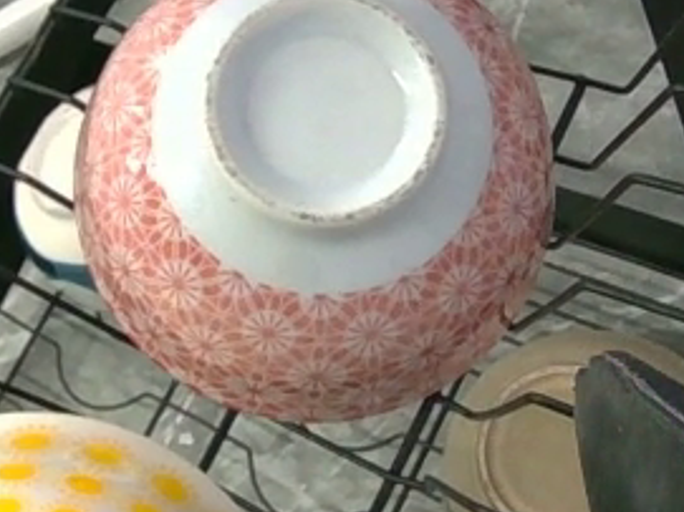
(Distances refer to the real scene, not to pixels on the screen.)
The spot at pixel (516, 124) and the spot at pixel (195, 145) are 0.068 m apart.
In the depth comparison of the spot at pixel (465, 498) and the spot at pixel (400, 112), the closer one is the spot at pixel (400, 112).
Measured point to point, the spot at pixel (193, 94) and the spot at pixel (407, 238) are 0.051 m apart.
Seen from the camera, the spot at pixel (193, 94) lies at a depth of 0.217 m.
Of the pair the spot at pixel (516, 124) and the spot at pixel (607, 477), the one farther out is the spot at pixel (516, 124).
